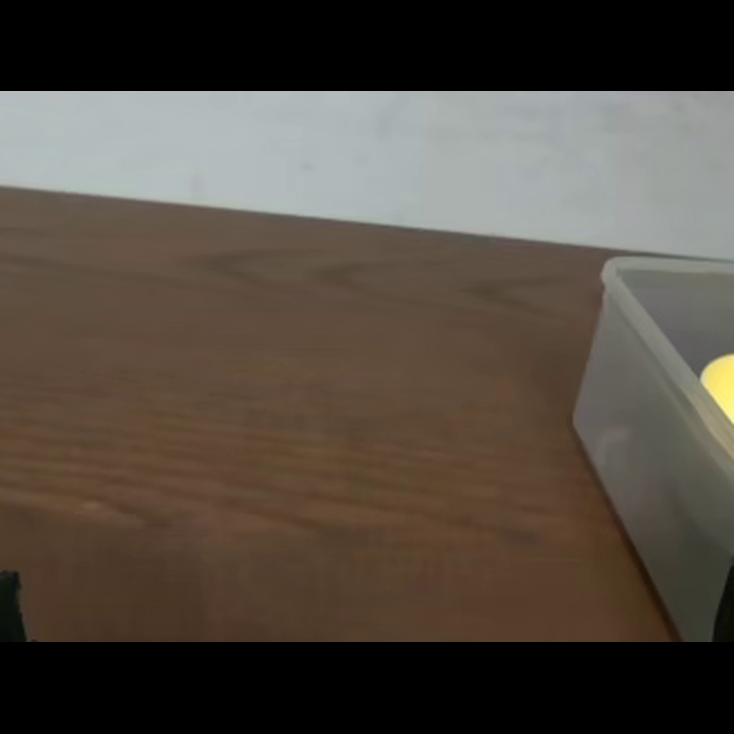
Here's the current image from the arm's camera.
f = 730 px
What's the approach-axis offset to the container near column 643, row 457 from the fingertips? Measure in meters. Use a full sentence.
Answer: Depth-wise, along the approach, the container near column 643, row 457 lies in front of the fingers by 0.201 m.
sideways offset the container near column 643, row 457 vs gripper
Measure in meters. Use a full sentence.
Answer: Taken left-right from the claw, the container near column 643, row 457 is located 0.129 m to the right.
